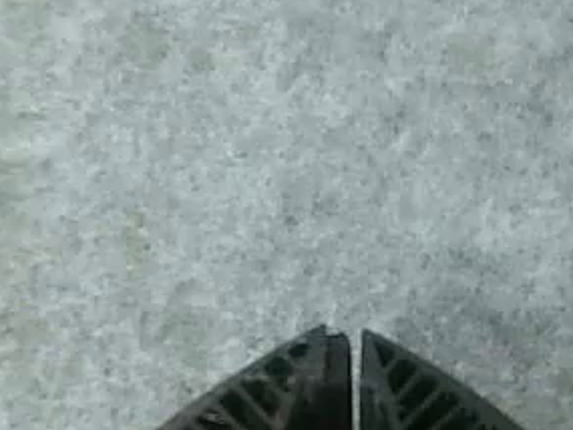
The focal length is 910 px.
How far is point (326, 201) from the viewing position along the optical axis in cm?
14.0

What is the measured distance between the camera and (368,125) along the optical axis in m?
0.14

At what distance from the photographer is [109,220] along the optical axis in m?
0.14

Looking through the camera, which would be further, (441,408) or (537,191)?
(537,191)

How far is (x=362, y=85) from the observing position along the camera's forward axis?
0.462 ft

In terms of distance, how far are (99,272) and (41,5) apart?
43 millimetres

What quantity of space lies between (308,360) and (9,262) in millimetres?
53

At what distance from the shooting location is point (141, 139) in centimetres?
14.4

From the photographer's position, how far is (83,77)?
0.15 metres

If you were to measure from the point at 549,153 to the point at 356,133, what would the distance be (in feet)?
0.10

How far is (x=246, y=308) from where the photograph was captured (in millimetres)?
140

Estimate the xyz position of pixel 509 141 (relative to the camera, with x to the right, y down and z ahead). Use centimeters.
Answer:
(3.4, -1.1, 13.7)

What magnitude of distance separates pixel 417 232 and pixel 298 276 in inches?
0.76

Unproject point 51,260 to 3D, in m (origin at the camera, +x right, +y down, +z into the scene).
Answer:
(-0.035, 0.007, 0.144)

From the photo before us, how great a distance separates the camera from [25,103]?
14.7 cm

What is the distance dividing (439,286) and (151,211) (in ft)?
0.15

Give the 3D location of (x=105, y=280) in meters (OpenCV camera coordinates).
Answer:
(-0.027, 0.010, 0.143)

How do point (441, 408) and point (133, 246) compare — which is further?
point (133, 246)

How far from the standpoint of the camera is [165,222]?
14.3cm

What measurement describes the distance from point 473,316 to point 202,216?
0.145ft

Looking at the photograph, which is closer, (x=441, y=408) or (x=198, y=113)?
(x=441, y=408)
